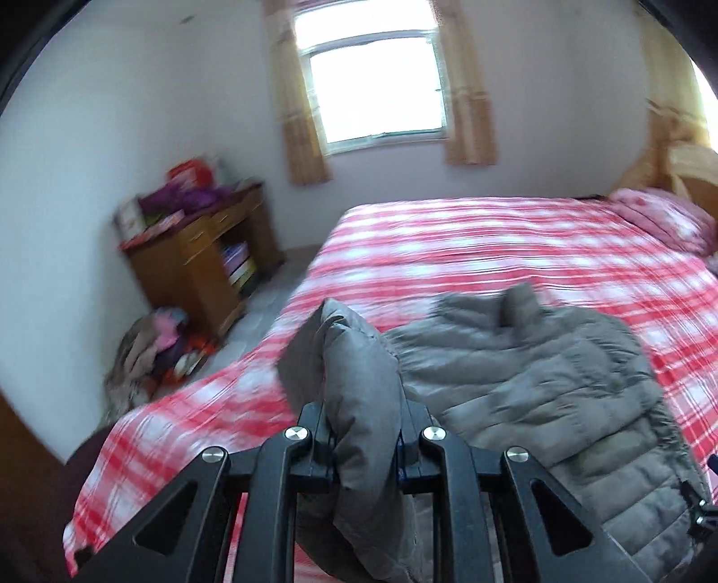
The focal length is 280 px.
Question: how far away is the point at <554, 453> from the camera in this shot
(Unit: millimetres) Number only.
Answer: 240

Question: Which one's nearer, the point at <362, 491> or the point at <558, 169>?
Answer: point at <362, 491>

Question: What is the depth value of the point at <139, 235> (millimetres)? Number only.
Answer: 1175

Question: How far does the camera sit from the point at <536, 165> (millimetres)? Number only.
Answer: 1724

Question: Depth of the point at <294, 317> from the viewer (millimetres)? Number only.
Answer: 623

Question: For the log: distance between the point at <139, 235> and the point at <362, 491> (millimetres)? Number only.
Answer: 1770

